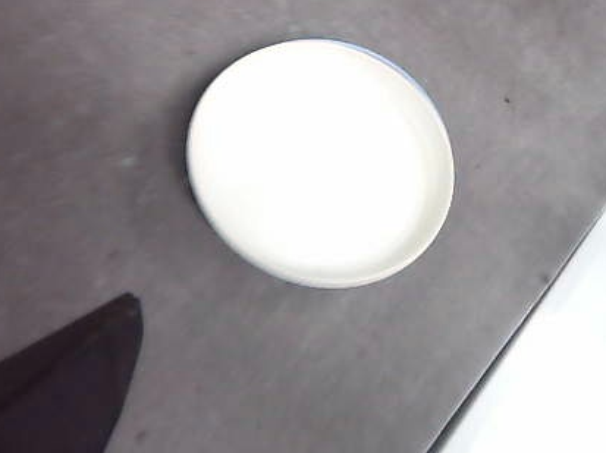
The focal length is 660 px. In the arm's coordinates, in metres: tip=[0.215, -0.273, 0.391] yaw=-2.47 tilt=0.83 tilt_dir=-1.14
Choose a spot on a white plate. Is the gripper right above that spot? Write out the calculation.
White plate: pixel (323, 169)
Spot straight below the gripper: (260, 421)
Gap right in the picture: about 0.033 m
Gap up in the picture: about 0.180 m
Picture right, in the arm's axes = (cos(yaw), sin(yaw)) = (cos(-2.47), sin(-2.47)) = (-0.783, -0.622)
Picture up, in the arm's axes = (-sin(yaw), cos(yaw)) = (0.622, -0.783)
Move = gap right * picture right + gap up * picture up = 0.033 * (-0.783, -0.622) + 0.180 * (0.622, -0.783) = (0.086, -0.161) m
Goal = tip + move = (0.215, -0.273) + (0.086, -0.161) = (0.301, -0.434) m
Length of the move = sqrt(0.086^2 + (-0.161)^2) = 0.183 m
Lined up (within 0.02 m)? 0.183 >= 0.02, so no
